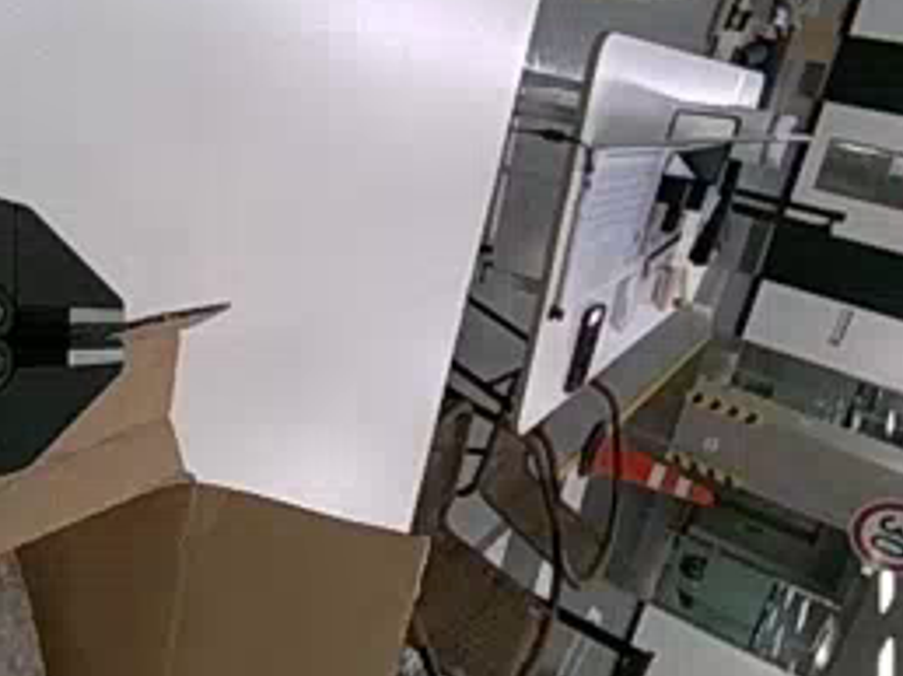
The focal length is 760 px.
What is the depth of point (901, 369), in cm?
908.5
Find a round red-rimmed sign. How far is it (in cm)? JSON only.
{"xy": [894, 527], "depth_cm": 427.5}
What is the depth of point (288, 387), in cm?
43.6
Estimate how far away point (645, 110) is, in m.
1.177
